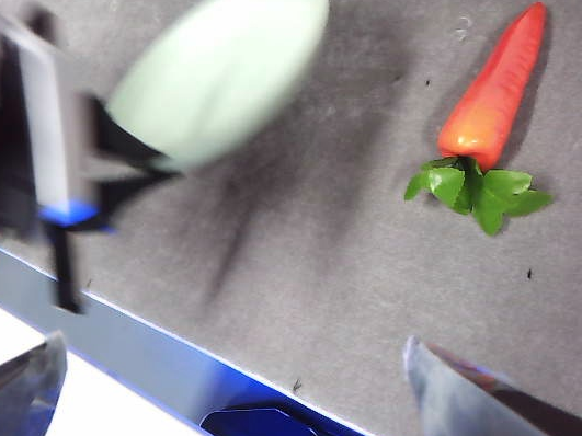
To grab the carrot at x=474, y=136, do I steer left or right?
The lateral correction needed for the carrot at x=474, y=136 is to the right.

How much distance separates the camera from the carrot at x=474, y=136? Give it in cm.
The carrot at x=474, y=136 lies at roughly 30.9 centimeters from the camera.

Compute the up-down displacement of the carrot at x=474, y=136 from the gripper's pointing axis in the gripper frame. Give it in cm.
In the eye-in-hand camera, the up/down gap between the gripper's aim and the carrot at x=474, y=136 is 2.9 centimeters up.

